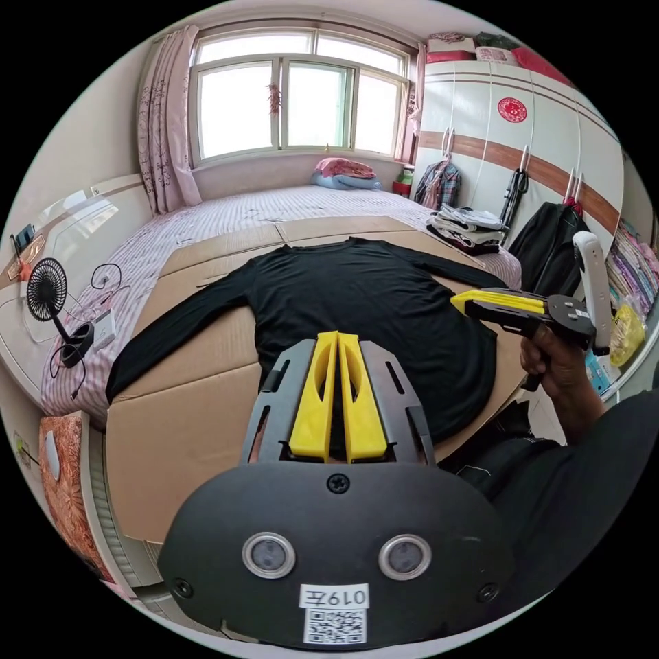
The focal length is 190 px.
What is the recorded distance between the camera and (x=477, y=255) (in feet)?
2.928

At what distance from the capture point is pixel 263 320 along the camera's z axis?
0.404 m

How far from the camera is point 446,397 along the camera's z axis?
0.314 meters

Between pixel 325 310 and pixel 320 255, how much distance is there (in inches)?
11.97

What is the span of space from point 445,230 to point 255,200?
5.656ft

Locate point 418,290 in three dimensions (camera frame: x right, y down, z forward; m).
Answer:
(0.247, -0.124, 0.516)

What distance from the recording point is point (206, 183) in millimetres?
1640

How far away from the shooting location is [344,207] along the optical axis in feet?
4.292

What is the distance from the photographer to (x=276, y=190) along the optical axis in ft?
6.341

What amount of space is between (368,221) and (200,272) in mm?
915

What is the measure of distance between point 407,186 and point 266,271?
10.615 feet

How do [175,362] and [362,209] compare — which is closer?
[175,362]

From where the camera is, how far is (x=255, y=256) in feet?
2.195

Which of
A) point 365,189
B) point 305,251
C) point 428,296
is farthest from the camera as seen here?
point 365,189

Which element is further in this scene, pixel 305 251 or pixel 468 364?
pixel 305 251

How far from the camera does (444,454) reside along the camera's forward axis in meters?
0.256

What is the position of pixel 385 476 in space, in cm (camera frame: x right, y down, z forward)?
(1.6, 4.3, 4.8)

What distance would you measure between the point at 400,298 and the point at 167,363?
1.944 feet

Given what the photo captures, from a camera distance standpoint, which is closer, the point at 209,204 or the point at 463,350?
the point at 463,350

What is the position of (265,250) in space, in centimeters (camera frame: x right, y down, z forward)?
(-26.5, -32.9, 70.1)

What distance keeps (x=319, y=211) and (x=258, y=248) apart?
0.761 metres

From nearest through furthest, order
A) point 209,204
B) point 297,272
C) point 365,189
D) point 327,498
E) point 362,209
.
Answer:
point 327,498
point 297,272
point 362,209
point 209,204
point 365,189

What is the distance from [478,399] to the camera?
0.305 metres
